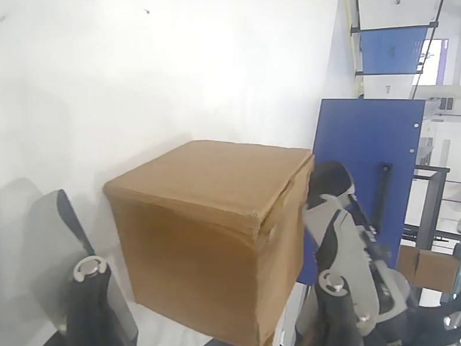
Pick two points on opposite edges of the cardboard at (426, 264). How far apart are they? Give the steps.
Real span ≈ 8.6 cm
Edges: (422, 287), (430, 251)
Apparent span = √((430 - 422)² + (287 - 251)²) = 37 px
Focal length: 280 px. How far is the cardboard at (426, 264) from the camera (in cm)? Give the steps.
Depth = focal length · real span / apparent span = 280 · 8.6 / 37 = 65.1 cm
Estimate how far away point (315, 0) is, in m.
0.392
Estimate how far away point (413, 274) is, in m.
0.652
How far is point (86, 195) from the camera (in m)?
0.128
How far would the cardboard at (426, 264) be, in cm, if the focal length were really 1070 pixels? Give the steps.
Depth = focal length · real span / apparent span = 1070 · 8.6 / 37 = 248.7 cm
